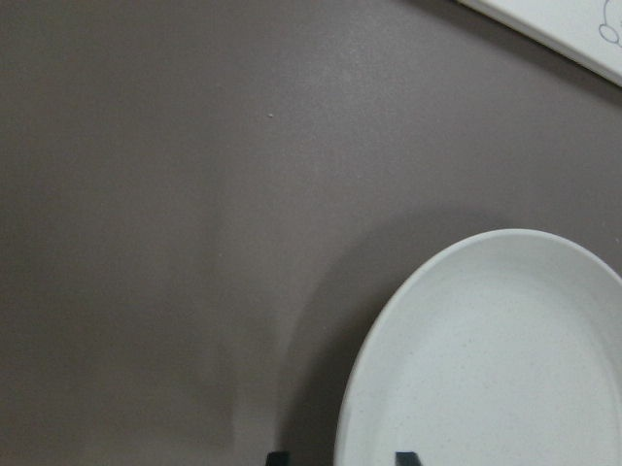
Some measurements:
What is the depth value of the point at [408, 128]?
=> 23.0 cm
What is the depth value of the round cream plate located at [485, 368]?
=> 21.7 cm
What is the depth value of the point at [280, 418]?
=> 18.2 cm
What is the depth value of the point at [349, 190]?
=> 21.0 cm
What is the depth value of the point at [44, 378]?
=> 15.4 cm
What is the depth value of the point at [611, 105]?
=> 29.5 cm
